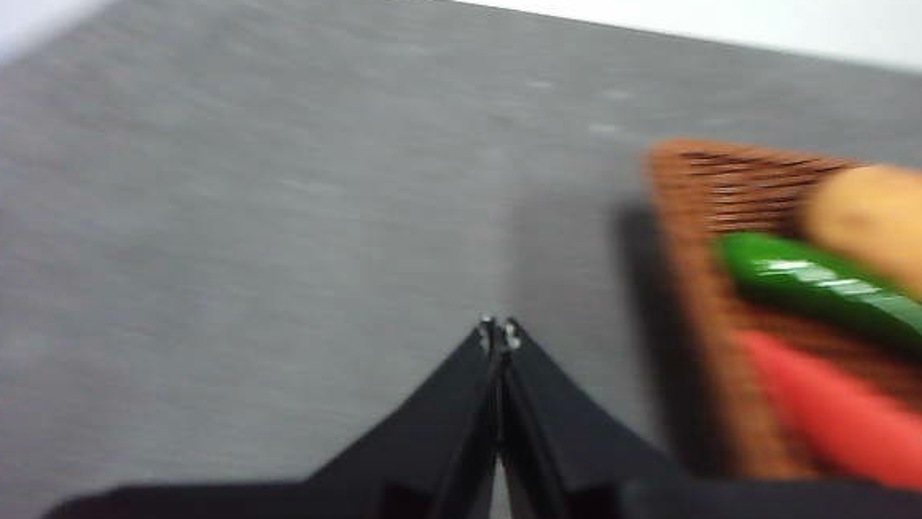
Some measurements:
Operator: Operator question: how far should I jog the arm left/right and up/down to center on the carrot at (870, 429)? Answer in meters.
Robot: right by 0.135, then down by 0.100
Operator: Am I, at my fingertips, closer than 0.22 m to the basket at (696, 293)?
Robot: Yes.
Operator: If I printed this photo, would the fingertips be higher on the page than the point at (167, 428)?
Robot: Yes.
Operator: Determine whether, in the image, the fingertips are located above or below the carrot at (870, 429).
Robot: Above.
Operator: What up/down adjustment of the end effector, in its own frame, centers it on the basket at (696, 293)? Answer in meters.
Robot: down by 0.061
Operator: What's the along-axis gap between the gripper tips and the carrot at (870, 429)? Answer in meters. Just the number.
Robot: 0.103
